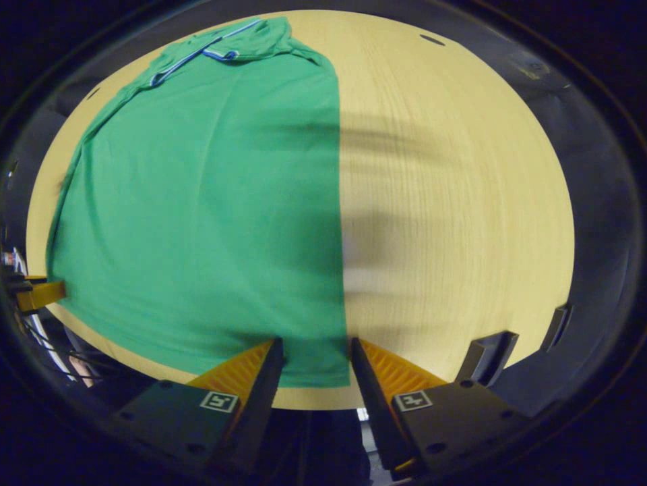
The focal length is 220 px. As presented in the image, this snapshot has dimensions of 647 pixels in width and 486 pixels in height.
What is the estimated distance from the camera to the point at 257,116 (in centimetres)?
12.9

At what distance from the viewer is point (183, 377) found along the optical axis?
12.1cm

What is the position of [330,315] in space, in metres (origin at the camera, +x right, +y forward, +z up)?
(0.005, 0.128, -0.051)

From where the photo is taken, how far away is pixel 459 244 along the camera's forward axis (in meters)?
0.13

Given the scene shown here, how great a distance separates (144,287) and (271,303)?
10.4 cm

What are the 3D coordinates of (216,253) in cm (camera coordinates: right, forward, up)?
(-6.8, 12.5, -0.7)

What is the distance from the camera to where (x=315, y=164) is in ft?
0.43

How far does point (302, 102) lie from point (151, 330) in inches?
9.27

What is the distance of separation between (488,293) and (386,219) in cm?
11.3

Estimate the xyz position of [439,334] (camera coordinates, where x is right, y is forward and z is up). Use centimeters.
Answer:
(8.7, 13.0, -7.5)

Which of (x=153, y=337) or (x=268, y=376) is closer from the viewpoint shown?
(x=268, y=376)

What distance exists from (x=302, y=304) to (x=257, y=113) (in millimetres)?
157

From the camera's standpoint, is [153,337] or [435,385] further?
[153,337]

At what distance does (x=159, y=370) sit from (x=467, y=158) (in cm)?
34.3

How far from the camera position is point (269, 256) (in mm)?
127

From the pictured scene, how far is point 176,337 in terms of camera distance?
12.0cm

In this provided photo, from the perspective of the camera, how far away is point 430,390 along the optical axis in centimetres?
6.2

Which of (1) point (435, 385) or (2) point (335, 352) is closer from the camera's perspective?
(1) point (435, 385)

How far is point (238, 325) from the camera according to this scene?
0.408 feet

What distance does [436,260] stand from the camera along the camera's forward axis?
132 millimetres

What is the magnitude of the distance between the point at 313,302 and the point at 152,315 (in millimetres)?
128
